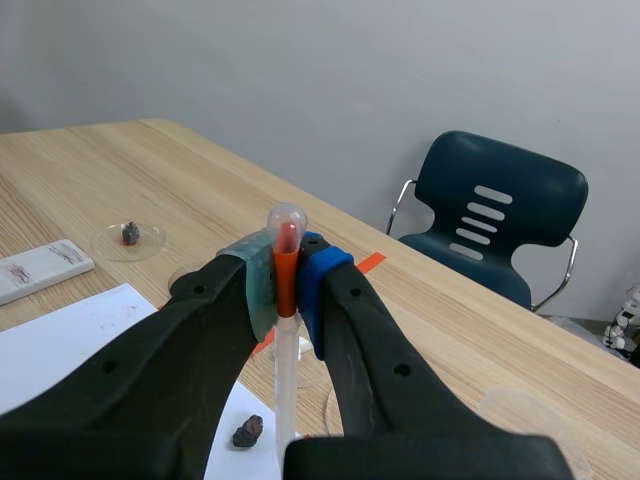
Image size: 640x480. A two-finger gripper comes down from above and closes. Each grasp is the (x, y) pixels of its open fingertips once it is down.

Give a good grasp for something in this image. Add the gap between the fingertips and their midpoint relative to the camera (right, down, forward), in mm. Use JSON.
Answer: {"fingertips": [[234, 420], [264, 453]], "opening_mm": 40, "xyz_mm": [-66, 172, 337]}

